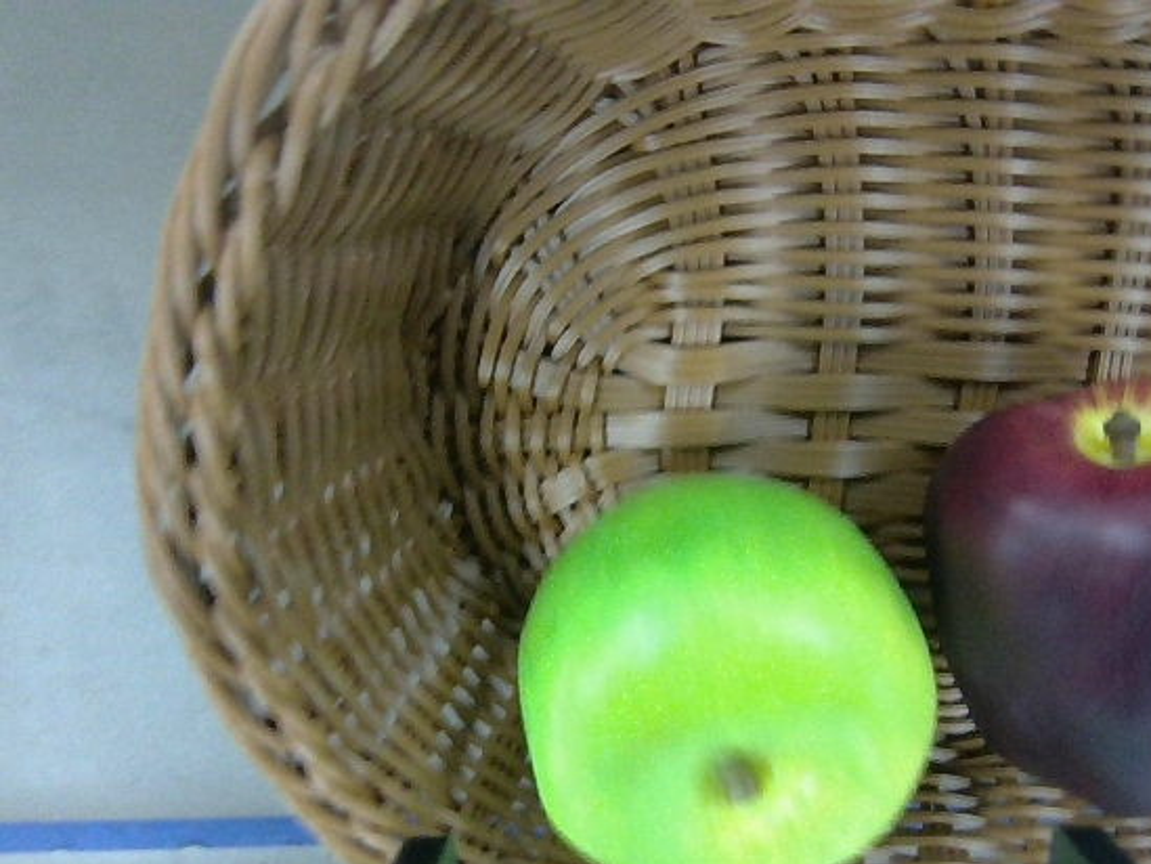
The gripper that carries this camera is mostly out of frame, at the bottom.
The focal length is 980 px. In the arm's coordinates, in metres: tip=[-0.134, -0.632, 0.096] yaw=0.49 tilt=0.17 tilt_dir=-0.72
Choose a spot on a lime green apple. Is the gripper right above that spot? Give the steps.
Lime green apple: pixel (728, 682)
Where the gripper would land: (736, 804)
Offset right in the image ≈ 0.000 m
Offset up in the image ≈ 0.025 m
Image right, in the arm's axes = (cos(yaw), sin(yaw)) = (cos(0.49), sin(0.49)) = (0.882, 0.471)
Image up, in the arm's axes = (-sin(yaw), cos(yaw)) = (-0.471, 0.882)
Move = offset right · image right + offset up · image up = 0.000 · (0.882, 0.471) + 0.025 · (-0.471, 0.882) = (-0.012, 0.022) m
New position = tip + move = (-0.134, -0.632) + (-0.012, 0.022) = (-0.146, -0.610) m
Distance to move = √((-0.012)² + 0.022²) = 0.025 m
Lined up (within 0.02 m)? 0.025 ≥ 0.02, so no
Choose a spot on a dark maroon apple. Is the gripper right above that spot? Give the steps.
Dark maroon apple: pixel (1135, 535)
Where the gripper would land: (736, 804)
Offset right in the image ≈ 0.074 m
Offset up in the image ≈ 0.045 m
Image right, in the arm's axes = (cos(yaw), sin(yaw)) = (cos(0.49), sin(0.49)) = (0.882, 0.471)
Image up, in the arm's axes = (-sin(yaw), cos(yaw)) = (-0.471, 0.882)
Move = offset right · image right + offset up · image up = 0.074 · (0.882, 0.471) + 0.045 · (-0.471, 0.882) = (0.044, 0.075) m
New position = tip + move = (-0.134, -0.632) + (0.044, 0.075) = (-0.090, -0.557) m
Distance to move = √(0.044² + 0.075²) = 0.087 m
Lined up (within 0.02 m)? 0.087 ≥ 0.02, so no
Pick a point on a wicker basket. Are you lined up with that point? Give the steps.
Wicker basket: pixel (514, 261)
Where the gripper would land: (736, 804)
Offset right in the image ≈ -0.040 m
Offset up in the image ≈ 0.094 m
Image right, in the arm's axes = (cos(yaw), sin(yaw)) = (cos(0.49), sin(0.49)) = (0.882, 0.471)
Image up, in the arm's axes = (-sin(yaw), cos(yaw)) = (-0.471, 0.882)
Move = offset right · image right + offset up · image up = -0.040 · (0.882, 0.471) + 0.094 · (-0.471, 0.882) = (-0.080, 0.064) m
New position = tip + move = (-0.134, -0.632) + (-0.080, 0.064) = (-0.214, -0.568) m
Distance to move = √((-0.080)² + 0.064²) = 0.102 m
Lined up (within 0.02 m)? 0.102 ≥ 0.02, so no
